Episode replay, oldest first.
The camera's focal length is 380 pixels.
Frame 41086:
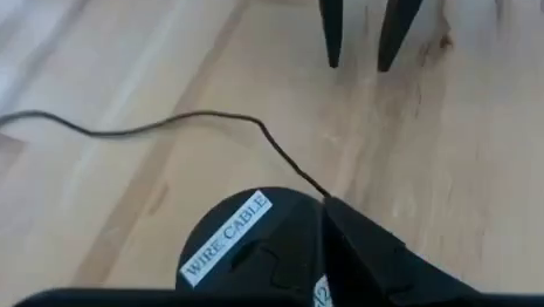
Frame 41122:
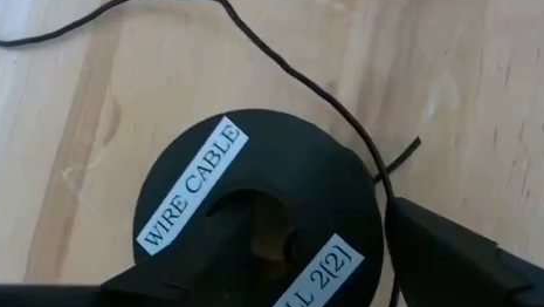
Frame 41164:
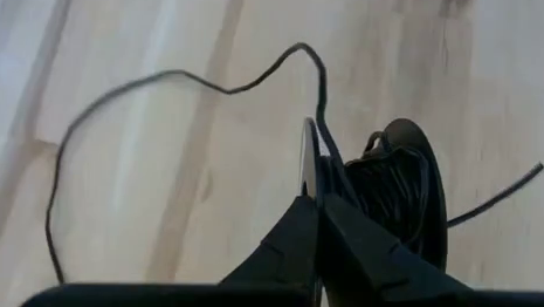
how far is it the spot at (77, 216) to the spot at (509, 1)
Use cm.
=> 27 centimetres.
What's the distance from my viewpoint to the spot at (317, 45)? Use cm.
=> 22 centimetres.
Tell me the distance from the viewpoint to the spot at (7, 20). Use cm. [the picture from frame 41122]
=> 16 centimetres.
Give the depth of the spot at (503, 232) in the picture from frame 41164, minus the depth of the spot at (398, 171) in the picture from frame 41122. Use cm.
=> 5 centimetres.
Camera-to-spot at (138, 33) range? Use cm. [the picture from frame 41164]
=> 24 centimetres.
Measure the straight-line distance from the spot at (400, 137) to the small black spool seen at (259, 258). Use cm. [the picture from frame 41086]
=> 15 centimetres.
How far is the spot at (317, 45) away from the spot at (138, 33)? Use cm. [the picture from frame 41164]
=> 11 centimetres.
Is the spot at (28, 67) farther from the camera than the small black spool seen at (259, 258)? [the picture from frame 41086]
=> Yes.
